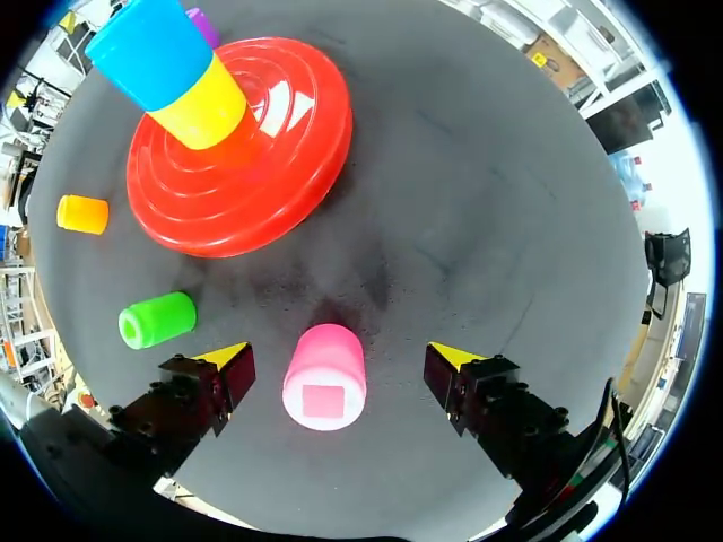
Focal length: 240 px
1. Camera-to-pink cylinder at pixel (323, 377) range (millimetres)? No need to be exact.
81mm
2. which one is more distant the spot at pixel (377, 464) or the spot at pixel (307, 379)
the spot at pixel (377, 464)
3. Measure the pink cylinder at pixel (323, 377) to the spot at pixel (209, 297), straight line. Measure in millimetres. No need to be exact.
98mm
